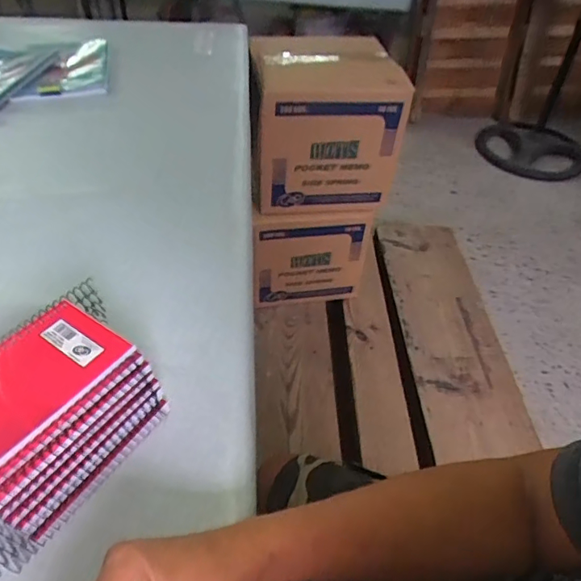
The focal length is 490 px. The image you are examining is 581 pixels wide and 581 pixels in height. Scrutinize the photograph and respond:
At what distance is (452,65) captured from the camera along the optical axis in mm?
2242

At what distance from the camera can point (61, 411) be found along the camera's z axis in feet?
1.06

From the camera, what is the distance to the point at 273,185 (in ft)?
3.52

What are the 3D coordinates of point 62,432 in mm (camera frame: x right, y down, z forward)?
(-150, 93, 321)

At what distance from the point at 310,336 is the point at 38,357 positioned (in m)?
0.94

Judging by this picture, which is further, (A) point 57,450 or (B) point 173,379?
(B) point 173,379

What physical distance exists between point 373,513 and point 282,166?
833 mm

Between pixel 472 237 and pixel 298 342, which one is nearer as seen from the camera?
pixel 298 342

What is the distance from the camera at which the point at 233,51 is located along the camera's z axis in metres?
0.93

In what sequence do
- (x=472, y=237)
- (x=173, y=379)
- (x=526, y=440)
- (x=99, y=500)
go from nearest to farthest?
(x=99, y=500) < (x=173, y=379) < (x=526, y=440) < (x=472, y=237)

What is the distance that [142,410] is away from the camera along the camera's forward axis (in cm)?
37.6

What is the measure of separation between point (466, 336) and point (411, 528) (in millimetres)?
1021

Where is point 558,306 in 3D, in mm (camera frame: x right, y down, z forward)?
(862, 51, 1579)

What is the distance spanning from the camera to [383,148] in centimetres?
104.9

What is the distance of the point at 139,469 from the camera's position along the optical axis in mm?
368

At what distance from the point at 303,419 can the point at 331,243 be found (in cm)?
42.6

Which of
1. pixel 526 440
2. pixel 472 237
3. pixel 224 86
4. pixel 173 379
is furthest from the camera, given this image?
pixel 472 237

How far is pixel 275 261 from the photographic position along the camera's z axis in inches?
47.20

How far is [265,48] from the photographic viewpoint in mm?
1151

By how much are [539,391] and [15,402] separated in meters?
1.36

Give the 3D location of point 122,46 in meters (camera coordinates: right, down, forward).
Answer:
(-0.333, -0.483, 0.970)

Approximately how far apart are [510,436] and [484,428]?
0.06 metres

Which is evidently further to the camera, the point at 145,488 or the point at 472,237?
the point at 472,237
